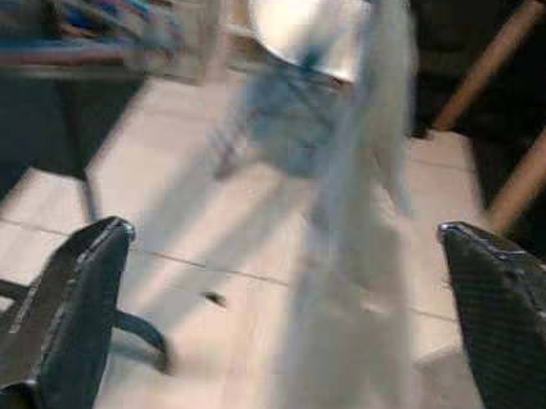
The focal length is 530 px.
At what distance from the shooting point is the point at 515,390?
0.085 meters

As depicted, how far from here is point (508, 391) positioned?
0.088 meters

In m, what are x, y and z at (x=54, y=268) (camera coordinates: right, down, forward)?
(-0.037, 0.011, 0.087)

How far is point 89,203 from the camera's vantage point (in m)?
0.755

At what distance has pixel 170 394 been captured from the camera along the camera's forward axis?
3.086 ft

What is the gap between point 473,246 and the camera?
0.102m

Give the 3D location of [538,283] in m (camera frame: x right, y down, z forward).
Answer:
(0.042, 0.012, 0.086)

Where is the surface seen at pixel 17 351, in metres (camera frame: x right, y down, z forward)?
(-0.035, 0.020, 0.071)

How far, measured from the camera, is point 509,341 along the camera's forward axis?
88 millimetres

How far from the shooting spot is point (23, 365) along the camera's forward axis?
68 millimetres

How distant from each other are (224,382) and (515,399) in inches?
36.74

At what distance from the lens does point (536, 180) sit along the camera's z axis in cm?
106.2

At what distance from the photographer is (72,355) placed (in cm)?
7.8
